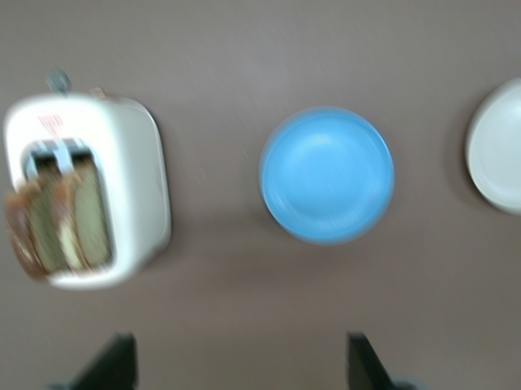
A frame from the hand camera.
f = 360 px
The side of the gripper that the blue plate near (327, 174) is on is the right.
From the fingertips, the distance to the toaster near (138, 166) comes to 0.34 meters.
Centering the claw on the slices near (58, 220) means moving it 0.19 meters to the left and 0.03 meters up.
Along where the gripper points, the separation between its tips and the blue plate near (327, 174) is 0.40 meters.
